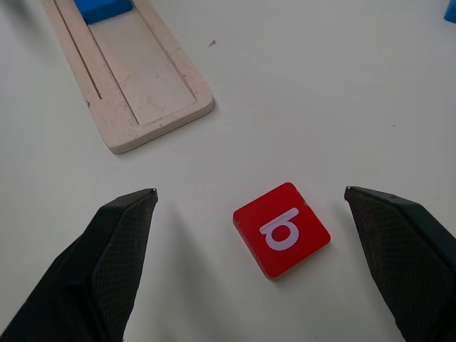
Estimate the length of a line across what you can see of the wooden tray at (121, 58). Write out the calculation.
True size ≈ 6.1 cm
Endpoints: (76, 79), (173, 35)
Size in the image = √((173 − 76)² + (79 − 35)²) = 107 px
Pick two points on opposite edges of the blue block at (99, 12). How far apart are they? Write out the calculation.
True size ≈ 2.7 cm
Endpoints: (80, 12), (126, 12)
Size in the image = 126 − 80 = 46 px
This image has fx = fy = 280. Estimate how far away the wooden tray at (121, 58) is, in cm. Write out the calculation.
Distance = focal length × true size ÷ size in the image = 280 × 6.1 ÷ 107 = 16.0 cm
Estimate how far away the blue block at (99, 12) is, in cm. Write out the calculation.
Distance = focal length × true size ÷ size in the image = 280 × 2.7 ÷ 46 = 16.4 cm
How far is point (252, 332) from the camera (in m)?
0.107
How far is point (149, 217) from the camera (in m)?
0.095
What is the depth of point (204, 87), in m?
0.153
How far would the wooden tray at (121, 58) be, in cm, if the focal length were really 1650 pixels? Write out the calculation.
Distance = focal length × true size ÷ size in the image = 1650 × 6.1 ÷ 107 = 94.1 cm
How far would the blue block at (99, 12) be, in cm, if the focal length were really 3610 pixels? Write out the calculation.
Distance = focal length × true size ÷ size in the image = 3610 × 2.7 ÷ 46 = 211.9 cm
